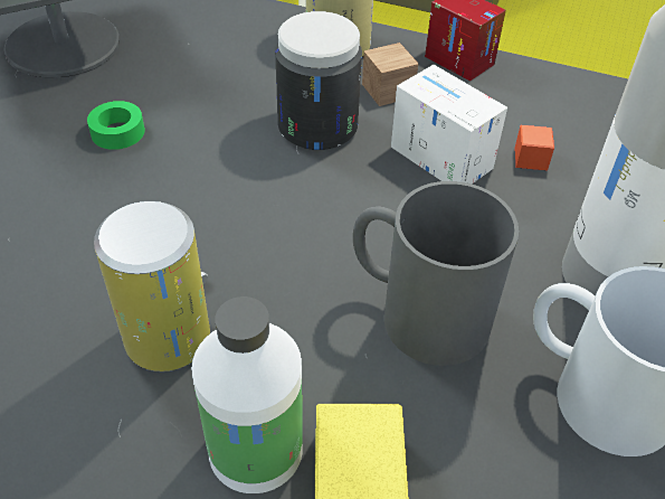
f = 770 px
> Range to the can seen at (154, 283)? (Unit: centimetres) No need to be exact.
51
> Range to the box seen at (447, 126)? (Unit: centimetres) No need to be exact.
69
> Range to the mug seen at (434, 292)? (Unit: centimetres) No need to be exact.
53
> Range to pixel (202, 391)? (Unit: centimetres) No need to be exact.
45
